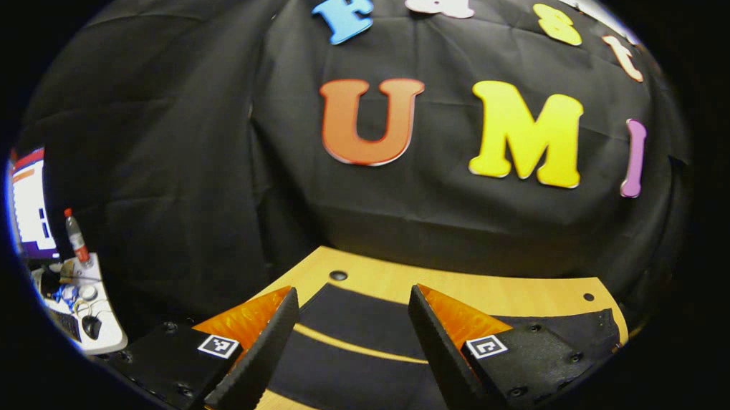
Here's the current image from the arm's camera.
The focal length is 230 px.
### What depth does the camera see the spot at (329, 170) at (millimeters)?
708 mm.

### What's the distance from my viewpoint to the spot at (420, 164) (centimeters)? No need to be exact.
62 cm.

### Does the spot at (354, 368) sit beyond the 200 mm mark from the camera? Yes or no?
Yes.

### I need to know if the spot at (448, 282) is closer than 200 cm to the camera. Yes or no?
Yes.

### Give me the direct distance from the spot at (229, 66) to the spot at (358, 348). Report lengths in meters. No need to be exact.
0.99 m.

